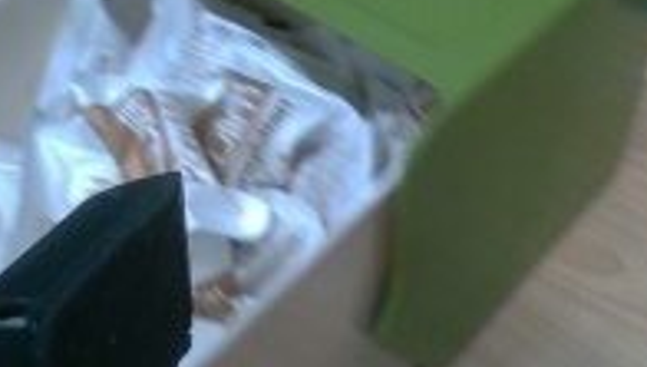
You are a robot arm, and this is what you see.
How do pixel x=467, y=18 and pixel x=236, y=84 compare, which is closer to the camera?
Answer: pixel x=467, y=18
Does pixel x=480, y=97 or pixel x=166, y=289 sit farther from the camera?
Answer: pixel x=480, y=97
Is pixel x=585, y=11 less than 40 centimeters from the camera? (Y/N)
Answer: Y
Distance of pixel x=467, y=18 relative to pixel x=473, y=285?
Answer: about 8.9 centimeters
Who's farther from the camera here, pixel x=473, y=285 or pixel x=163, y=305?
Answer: pixel x=473, y=285
